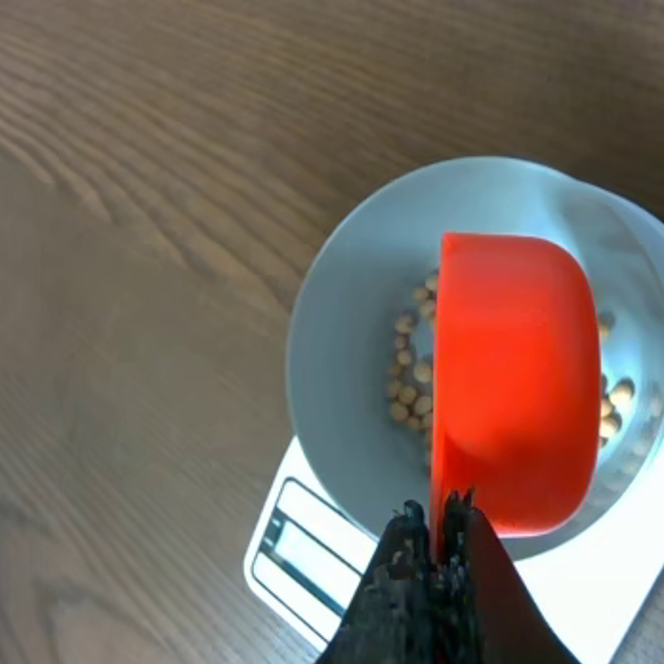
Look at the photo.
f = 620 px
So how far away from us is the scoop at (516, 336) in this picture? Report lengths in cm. About 10.9cm from the camera.
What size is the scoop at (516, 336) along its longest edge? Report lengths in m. Around 0.057m, longest side.
